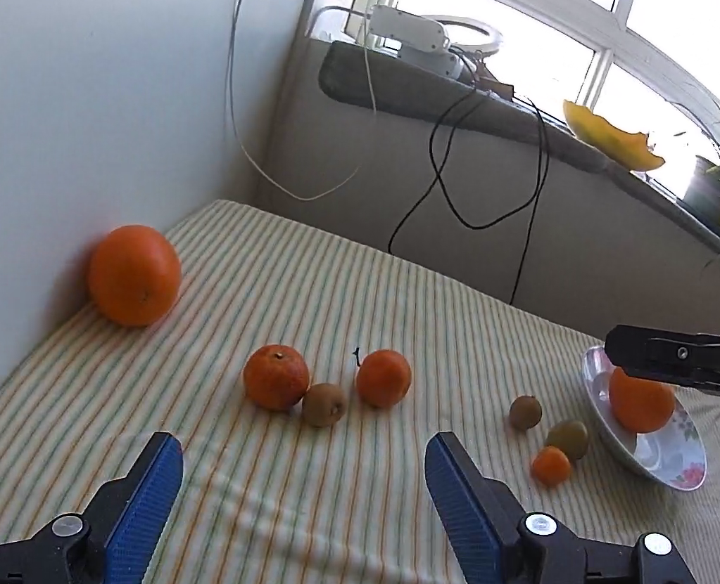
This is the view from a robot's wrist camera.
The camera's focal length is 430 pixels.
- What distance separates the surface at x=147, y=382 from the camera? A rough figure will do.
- 0.22 metres
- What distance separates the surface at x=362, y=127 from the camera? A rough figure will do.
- 0.57 metres
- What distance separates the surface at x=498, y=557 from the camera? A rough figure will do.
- 0.07 metres
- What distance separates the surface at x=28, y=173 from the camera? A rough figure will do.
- 0.16 metres
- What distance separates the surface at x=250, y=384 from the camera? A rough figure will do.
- 0.23 metres
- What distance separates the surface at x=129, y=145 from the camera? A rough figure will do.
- 0.25 metres
